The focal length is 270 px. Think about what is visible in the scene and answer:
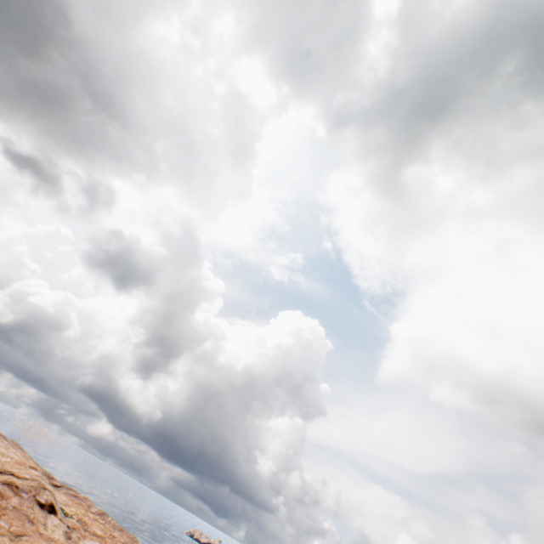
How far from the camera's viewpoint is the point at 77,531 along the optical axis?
38.1 m

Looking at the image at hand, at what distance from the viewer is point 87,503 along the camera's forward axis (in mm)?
47125

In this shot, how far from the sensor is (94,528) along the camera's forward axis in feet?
138

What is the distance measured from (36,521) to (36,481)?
478cm

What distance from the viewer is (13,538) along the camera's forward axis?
22.6m

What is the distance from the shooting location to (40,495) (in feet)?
93.7

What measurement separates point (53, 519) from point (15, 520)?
16.9 feet

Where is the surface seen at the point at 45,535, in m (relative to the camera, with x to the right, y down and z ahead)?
(-21.16, 24.65, 25.41)

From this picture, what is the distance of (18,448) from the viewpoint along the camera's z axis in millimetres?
45812

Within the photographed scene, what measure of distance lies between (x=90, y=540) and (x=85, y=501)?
1177 cm

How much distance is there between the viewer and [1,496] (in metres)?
24.8

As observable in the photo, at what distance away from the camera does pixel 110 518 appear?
47969 mm

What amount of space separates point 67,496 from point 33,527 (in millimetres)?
27276

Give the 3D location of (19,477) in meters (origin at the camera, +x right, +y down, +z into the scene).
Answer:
(-26.28, 21.33, 28.27)

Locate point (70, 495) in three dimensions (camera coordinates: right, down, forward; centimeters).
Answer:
(-3414, 3803, 4619)

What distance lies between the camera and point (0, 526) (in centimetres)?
2256
